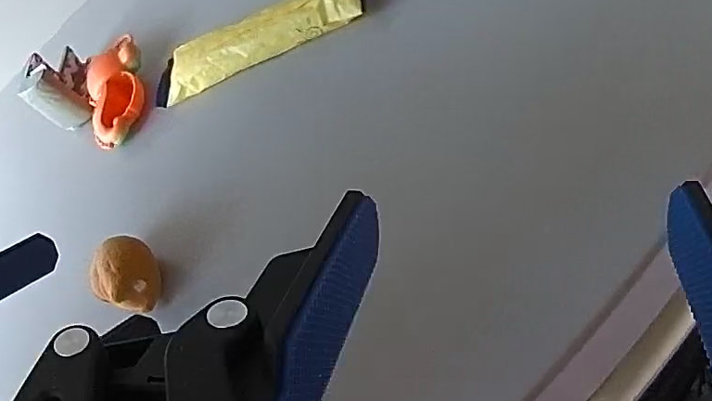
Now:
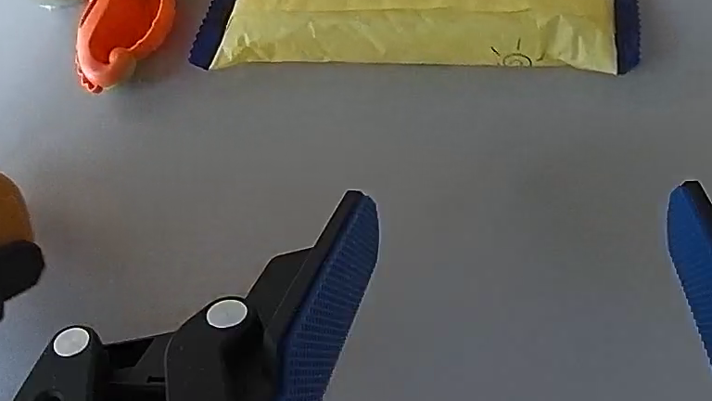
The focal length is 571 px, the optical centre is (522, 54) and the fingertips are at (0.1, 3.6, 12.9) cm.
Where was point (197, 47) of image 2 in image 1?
[157, 99]
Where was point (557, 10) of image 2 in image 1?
out of view
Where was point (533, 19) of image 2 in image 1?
[311, 5]
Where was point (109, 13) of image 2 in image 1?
[107, 102]
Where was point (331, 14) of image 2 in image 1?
[216, 48]
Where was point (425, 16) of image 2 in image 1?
[259, 28]
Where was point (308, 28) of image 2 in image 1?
[208, 60]
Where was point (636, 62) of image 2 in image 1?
[373, 4]
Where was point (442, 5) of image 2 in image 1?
[266, 19]
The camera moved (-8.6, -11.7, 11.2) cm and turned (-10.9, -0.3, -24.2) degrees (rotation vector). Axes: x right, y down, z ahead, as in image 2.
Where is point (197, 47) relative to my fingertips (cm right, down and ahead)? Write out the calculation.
In image 1: (157, 99)
Lens distortion: too large to triangulate
Depth by eye ~ 17.2 cm
Right of the camera ~ -11.1 cm
Down from the camera ~ -0.2 cm
From the fingertips = (right, down, depth) - fingertips = (-11.1, -0.2, 17.2) - (0.1, 3.6, 12.9) = (-11.2, -3.8, 4.3) cm
Between the fingers? no
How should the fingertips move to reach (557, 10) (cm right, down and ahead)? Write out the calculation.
In image 1: out of view, so can't triangulate
Depth by eye ~ 17.8 cm
Right of the camera = (x - centre x) * depth / focal length = (557 - 522) * 17.8 / 571 = 1.1 cm
Down from the camera = (y - centre y) * depth / focal length = (10 - 54) * 17.8 / 571 = -1.4 cm
From the fingertips = (right, down, depth) - fingertips = (1.1, -1.4, 17.8) - (0.1, 3.6, 12.9) = (1.0, -5.0, 4.9) cm
Between the fingers? no
